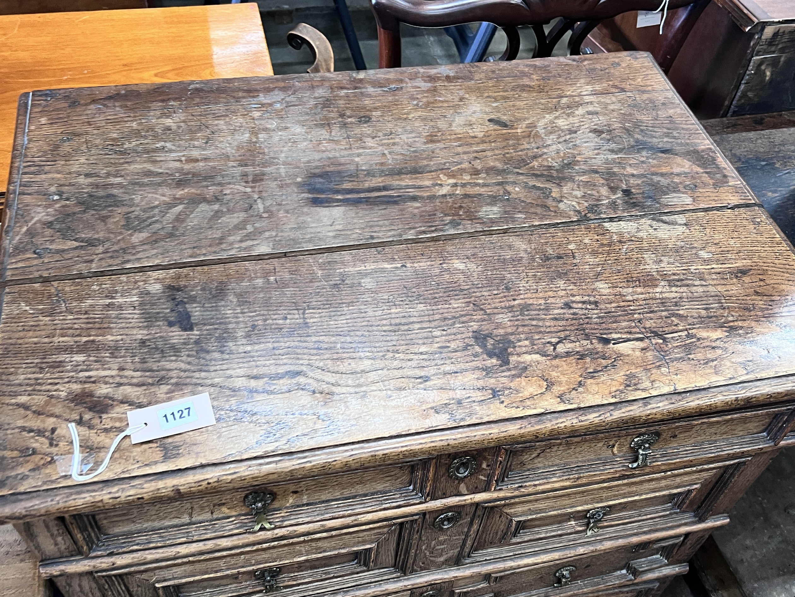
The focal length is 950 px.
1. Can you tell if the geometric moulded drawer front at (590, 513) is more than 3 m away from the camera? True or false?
false
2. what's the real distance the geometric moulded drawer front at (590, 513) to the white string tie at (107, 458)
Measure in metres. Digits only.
0.652
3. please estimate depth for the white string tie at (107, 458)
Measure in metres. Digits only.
0.948
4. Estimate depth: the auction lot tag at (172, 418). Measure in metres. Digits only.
0.975
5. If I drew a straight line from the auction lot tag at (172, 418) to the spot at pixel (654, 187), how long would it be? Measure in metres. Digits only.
0.683
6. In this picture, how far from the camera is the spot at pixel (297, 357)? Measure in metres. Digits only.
1.035
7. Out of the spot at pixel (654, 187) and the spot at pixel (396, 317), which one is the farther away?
spot at pixel (654, 187)
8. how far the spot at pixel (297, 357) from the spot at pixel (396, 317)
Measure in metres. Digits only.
0.122
